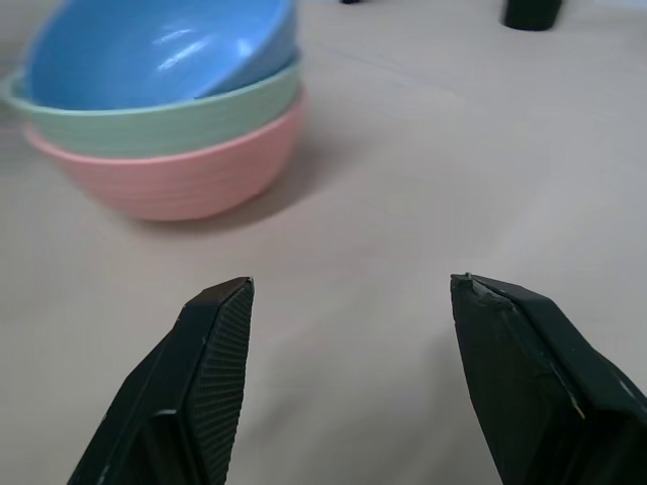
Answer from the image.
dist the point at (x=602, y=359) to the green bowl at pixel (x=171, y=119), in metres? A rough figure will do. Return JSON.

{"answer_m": 0.15}

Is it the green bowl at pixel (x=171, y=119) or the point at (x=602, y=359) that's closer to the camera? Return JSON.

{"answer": "point at (x=602, y=359)"}

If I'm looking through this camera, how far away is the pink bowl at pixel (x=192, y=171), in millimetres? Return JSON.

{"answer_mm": 173}

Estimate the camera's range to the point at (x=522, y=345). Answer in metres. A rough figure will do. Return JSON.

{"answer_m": 0.07}

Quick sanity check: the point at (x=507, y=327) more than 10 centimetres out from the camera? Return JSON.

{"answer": false}

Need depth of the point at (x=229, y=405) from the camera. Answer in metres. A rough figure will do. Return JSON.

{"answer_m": 0.08}

